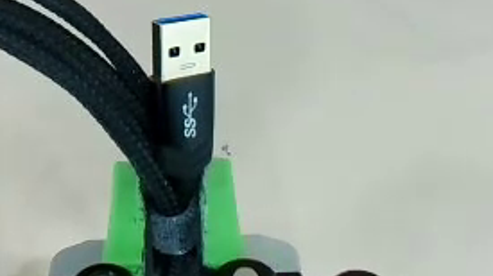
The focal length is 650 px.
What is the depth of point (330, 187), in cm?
37.4
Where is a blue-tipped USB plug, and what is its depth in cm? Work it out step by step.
Position in the image: (183, 72)
Edge pixels: (159, 106), (214, 102)
Size in the image = sqrt((214 - 159)^2 + (106 - 102)^2) = 55 px
Real size ≈ 1.2 cm
Distance = focal length * real size / size in the image = 650 * 1.2 / 55 = 14.2 cm
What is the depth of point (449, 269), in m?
0.372
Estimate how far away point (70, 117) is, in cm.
40.9
